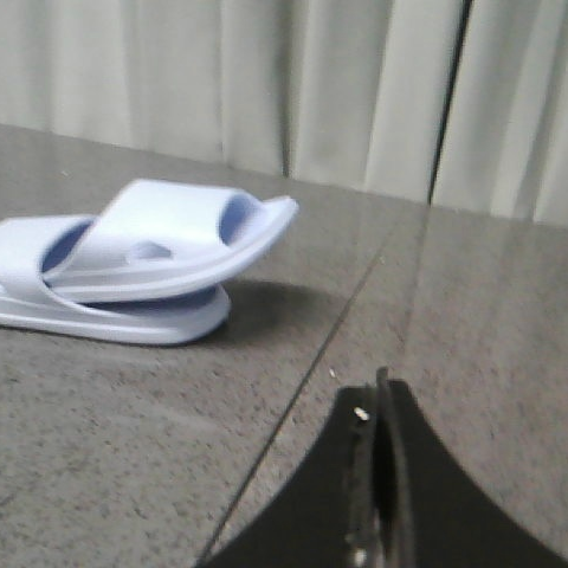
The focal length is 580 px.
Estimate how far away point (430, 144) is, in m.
0.720
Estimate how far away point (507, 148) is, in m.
0.711
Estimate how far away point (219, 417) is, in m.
0.350
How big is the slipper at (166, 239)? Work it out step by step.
Actual span ≈ 16.0 cm
Opposite edges: (63, 243), (280, 235)
Apparent span = sqrt((280 - 63)^2 + (243 - 235)^2) = 217 px
